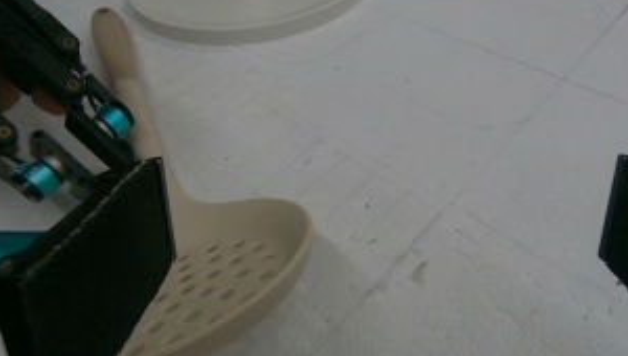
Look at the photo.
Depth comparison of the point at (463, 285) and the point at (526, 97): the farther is the point at (526, 97).
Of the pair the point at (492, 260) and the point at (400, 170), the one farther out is the point at (400, 170).
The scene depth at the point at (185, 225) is 21.5 centimetres.
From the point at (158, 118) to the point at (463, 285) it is 19.6 centimetres.
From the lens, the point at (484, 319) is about 17.5 centimetres away.
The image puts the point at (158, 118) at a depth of 27.6 centimetres.
